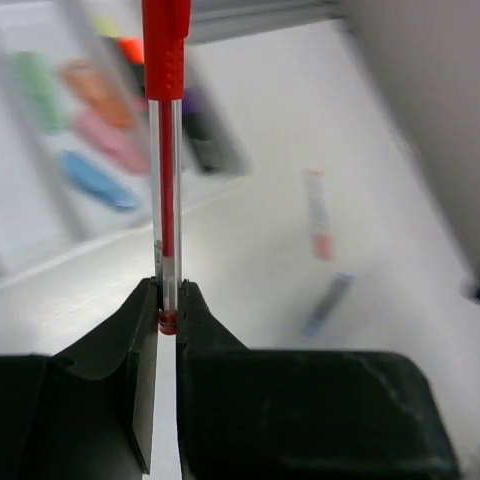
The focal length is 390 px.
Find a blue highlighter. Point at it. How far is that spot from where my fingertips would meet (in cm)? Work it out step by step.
Where the fingertips would meet: pixel (167, 289), depth: about 14.9 cm
Blue highlighter: pixel (84, 175), depth: about 37.7 cm
Forward = object depth - fingertip depth = 37.7 - 14.9 = 22.8 cm
Right of the fingertips: about -9.0 cm
Down from the fingertips: about -8.1 cm
Distance = sqrt(forward^2 + right^2 + down^2) = sqrt(22.8^2 + (-9.0)^2 + (-8.1)^2) = 25.8 cm
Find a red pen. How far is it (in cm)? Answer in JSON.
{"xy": [166, 17], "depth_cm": 8.9}
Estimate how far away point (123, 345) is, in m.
0.09
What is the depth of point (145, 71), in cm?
9.8
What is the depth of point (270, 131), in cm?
51.1
